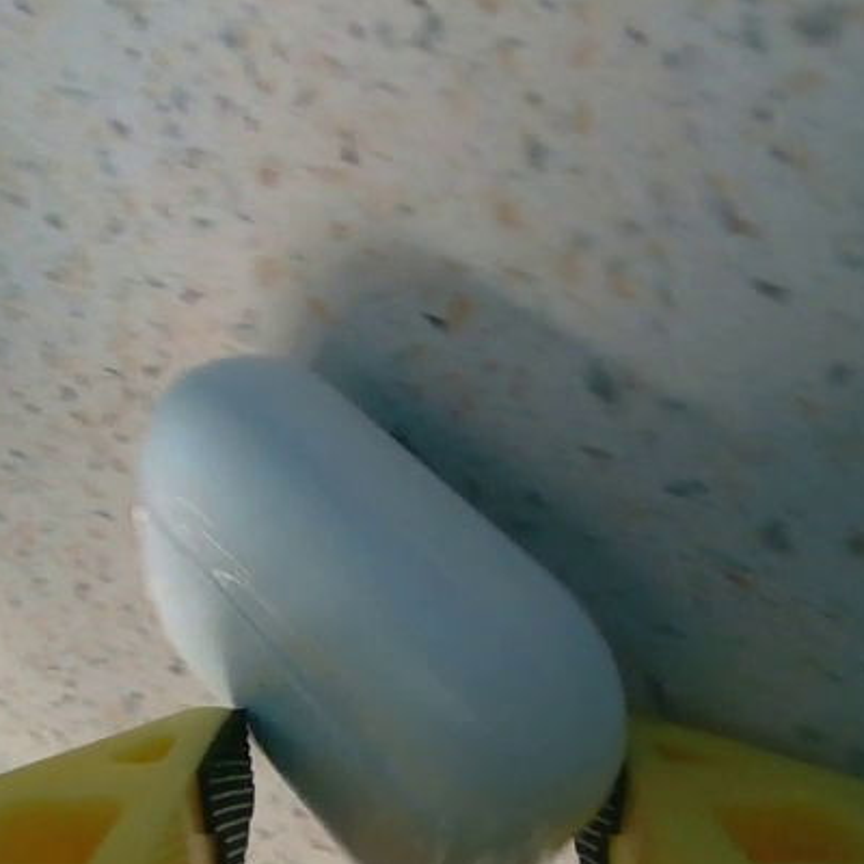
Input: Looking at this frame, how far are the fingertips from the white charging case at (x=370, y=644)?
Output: 25 millimeters
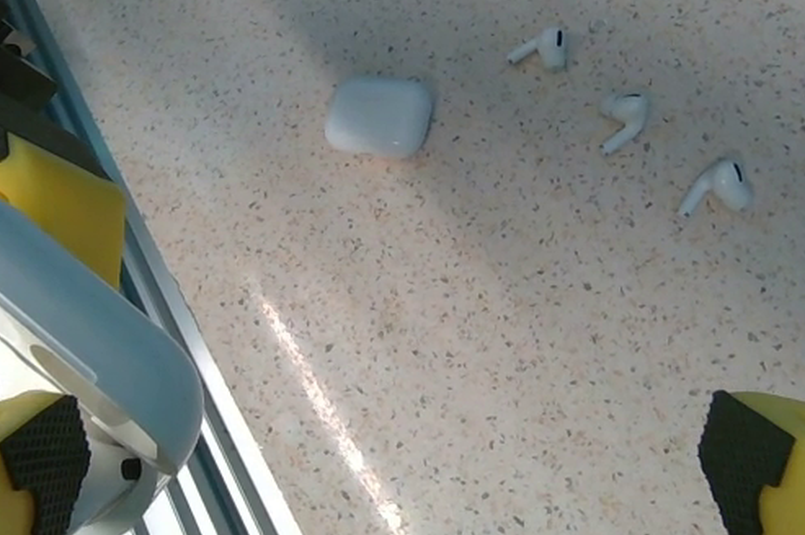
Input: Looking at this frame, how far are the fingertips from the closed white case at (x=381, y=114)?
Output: 266 millimeters
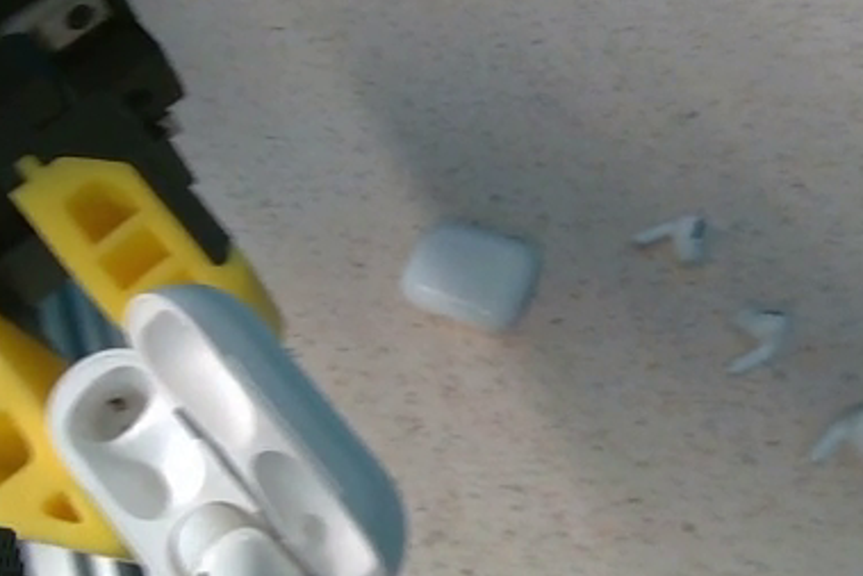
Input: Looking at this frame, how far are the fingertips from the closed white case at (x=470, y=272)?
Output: 313 millimeters
